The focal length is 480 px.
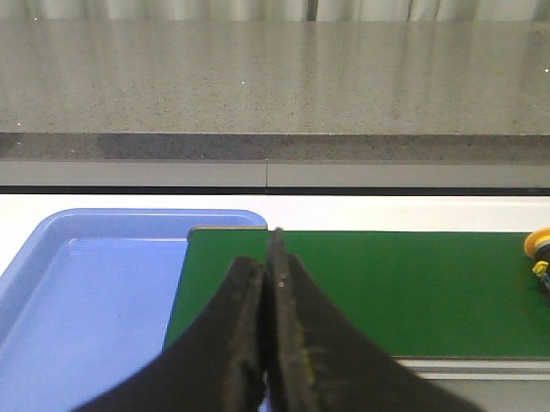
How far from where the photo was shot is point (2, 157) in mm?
603

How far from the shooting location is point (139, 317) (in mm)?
464

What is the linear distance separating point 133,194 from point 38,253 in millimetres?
162

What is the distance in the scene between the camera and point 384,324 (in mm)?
378

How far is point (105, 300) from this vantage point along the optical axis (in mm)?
481

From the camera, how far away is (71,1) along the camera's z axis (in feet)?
3.385

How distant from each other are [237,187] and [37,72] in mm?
401

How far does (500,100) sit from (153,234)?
0.520m

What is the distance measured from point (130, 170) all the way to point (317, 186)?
24.6 centimetres

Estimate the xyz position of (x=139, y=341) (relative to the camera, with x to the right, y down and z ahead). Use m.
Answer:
(-0.123, 0.122, 0.441)

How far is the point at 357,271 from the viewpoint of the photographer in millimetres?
425

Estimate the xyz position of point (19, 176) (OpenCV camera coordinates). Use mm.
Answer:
(-332, -39, 621)

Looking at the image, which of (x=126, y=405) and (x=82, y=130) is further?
(x=82, y=130)

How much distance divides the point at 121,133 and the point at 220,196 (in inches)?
5.89

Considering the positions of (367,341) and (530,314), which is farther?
(530,314)

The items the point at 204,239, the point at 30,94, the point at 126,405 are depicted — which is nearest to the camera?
the point at 126,405

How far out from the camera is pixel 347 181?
0.639 m

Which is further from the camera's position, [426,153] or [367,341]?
[426,153]

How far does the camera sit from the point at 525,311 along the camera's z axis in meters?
0.390

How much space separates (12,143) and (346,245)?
0.431 m

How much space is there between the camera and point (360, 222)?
60.3 centimetres

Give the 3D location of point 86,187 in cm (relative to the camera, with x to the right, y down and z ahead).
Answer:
(-25.0, -2.4, 63.5)

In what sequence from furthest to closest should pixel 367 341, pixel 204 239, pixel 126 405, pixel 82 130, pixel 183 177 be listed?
pixel 183 177, pixel 82 130, pixel 204 239, pixel 367 341, pixel 126 405
